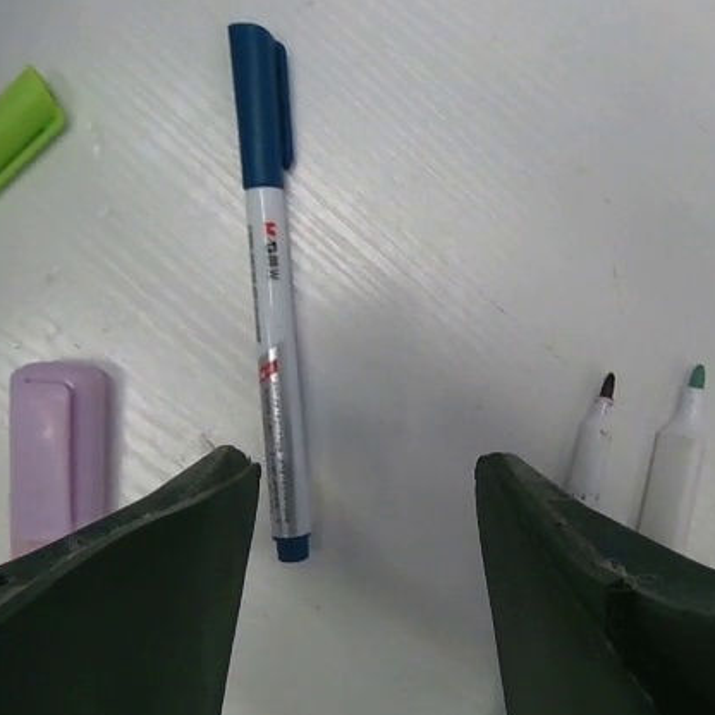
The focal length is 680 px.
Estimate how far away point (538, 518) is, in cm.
9.8
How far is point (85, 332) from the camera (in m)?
0.183
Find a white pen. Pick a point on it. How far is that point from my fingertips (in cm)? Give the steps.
Where the fingertips would meet: pixel (364, 462), depth: about 14.9 cm
White pen: pixel (260, 57), depth: about 17.1 cm
Forward = object depth - fingertip depth = 17.1 - 14.9 = 2.2 cm
Right of the fingertips: about -2.7 cm
Down from the fingertips: about -10.0 cm
Straight-line distance = sqrt(forward^2 + right^2 + down^2) = sqrt(2.2^2 + (-2.7)^2 + (-10.0)^2) = 10.6 cm
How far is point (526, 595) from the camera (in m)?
0.102
